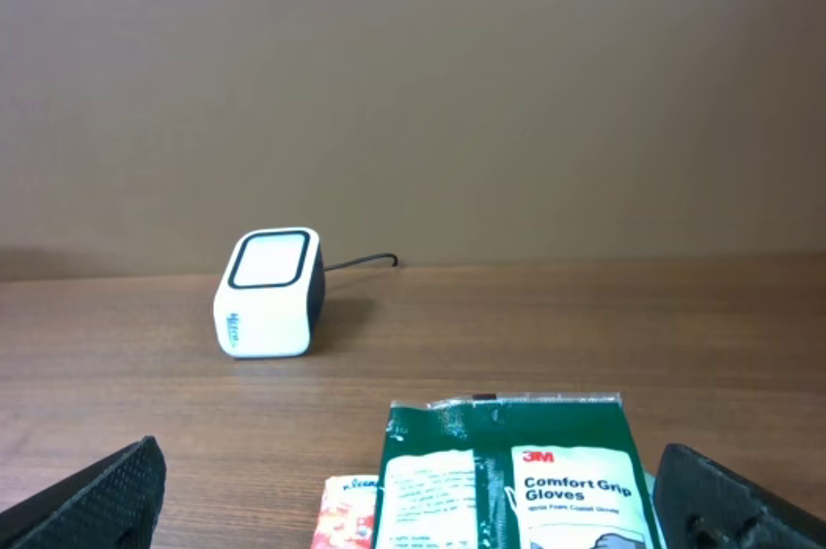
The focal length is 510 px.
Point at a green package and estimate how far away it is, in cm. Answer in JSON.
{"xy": [514, 488], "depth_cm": 24.7}
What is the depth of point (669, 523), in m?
0.09
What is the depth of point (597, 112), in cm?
53.7
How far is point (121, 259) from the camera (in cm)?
69.7
